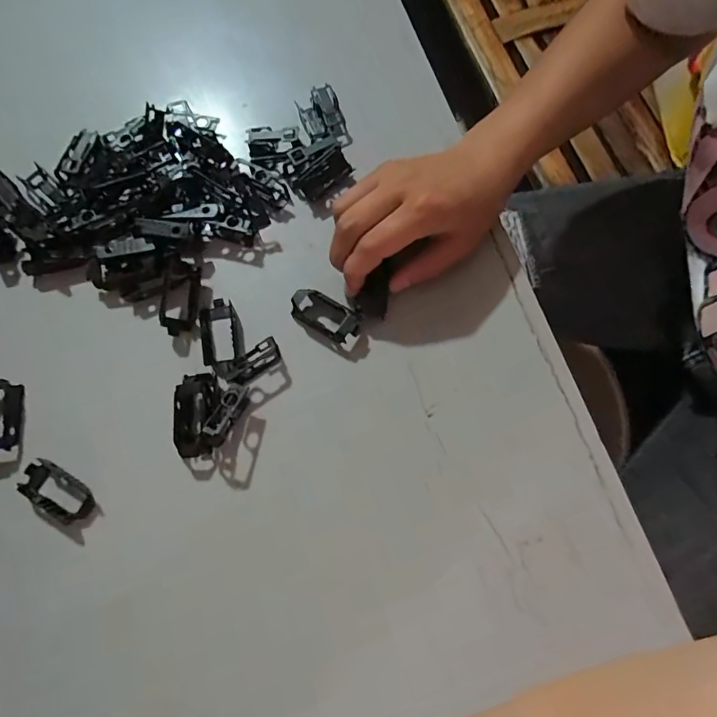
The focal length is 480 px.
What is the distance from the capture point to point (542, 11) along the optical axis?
2.362ft

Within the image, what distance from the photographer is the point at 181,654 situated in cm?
28.7

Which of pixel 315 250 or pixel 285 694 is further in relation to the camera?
pixel 315 250

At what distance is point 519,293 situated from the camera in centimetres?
33.0

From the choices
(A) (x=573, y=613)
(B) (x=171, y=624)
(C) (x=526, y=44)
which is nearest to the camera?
(A) (x=573, y=613)

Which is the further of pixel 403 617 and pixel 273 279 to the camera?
pixel 273 279

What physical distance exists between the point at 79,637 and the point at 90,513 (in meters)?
0.070

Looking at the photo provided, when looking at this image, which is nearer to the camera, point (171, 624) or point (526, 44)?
point (171, 624)

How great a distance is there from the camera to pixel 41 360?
625 mm

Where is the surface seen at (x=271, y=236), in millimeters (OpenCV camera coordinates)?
(-64, -89, 347)

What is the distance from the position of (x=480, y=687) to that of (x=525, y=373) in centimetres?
18.4

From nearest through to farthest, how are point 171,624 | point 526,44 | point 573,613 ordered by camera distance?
point 573,613 < point 171,624 < point 526,44

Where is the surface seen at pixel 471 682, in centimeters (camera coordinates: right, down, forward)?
(6.1, 17.7, 26.6)

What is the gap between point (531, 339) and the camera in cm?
32.1

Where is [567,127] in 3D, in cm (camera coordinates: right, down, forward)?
(14.9, -16.6, 34.7)

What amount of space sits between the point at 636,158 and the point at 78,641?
0.799 metres

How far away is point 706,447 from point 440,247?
0.974 feet

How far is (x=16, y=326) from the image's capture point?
23.10 inches

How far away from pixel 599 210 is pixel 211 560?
1.453ft

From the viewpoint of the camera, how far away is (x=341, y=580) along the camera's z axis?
0.311m

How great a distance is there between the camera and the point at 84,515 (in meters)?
0.294

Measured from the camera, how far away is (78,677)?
27.1 centimetres

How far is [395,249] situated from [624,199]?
0.959 ft
